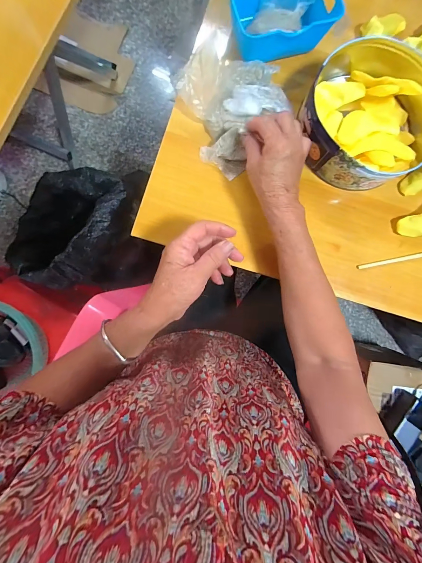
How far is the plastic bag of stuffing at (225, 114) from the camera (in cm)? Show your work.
Edges: (275, 67), (202, 161)
Real size ≈ 16.8 cm
Size in pixels = √((275 − 202)² + (161 − 67)²) = 119 px
Focal length ≈ 270 px
Depth = focal length × real size / size in pixels = 270 × 16.8 / 119 = 38.1 cm
